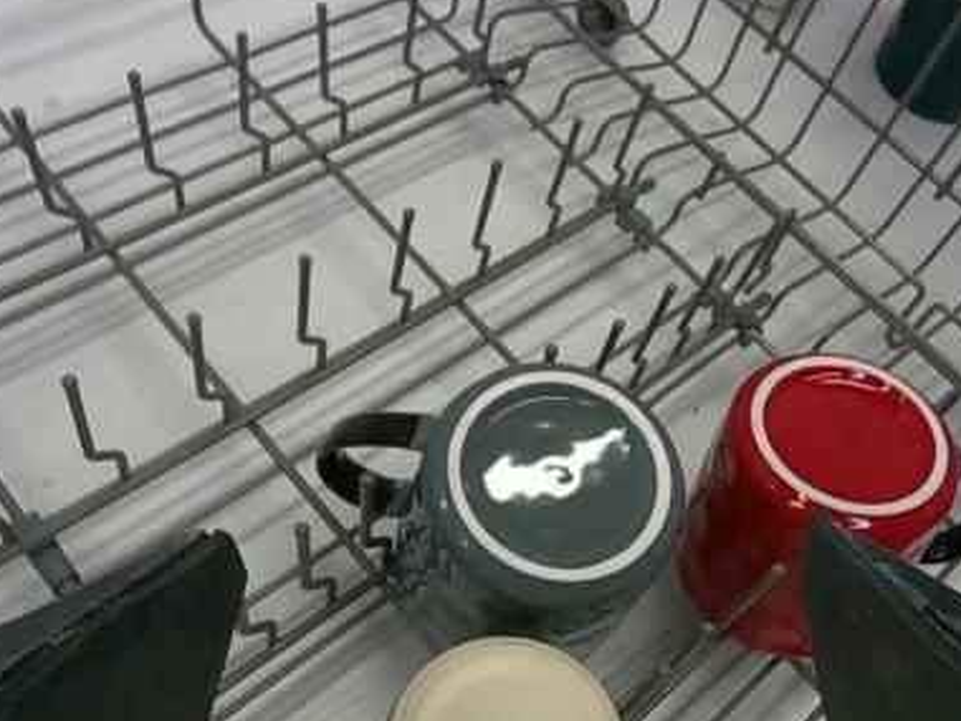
Input: Along the approach axis only, how far from the fingertips to the dark grey mug seen at (539, 514)? In inches, please. Reply in plain English.
Output: Approximately 3.9 inches.
Input: How far is the red mug seen at (833, 438) from the end effector fingertips? In inches, please. Reply in plain English.
Output: It measures 8.6 inches.
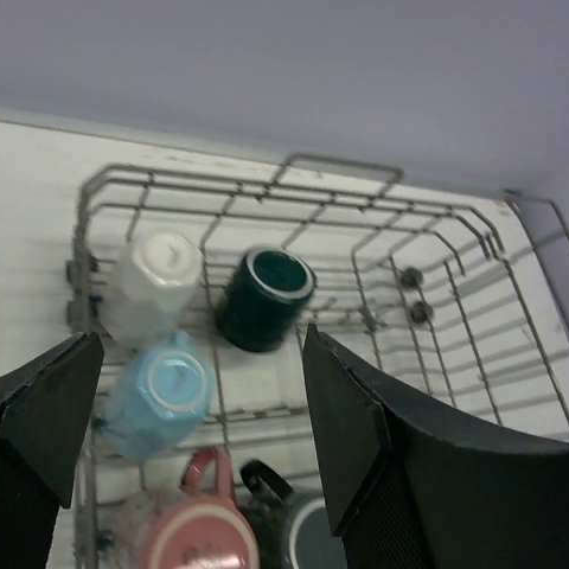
Input: Along the approach axis only, how far from the fingertips to the teal mug seen at (287, 518)? In inches, please. Reply in plain English.
Output: Approximately 1.1 inches.
Input: How far is the light blue mug seen at (158, 402) from the end effector fingertips? In inches, please. Reply in plain English.
Output: It measures 7.9 inches.
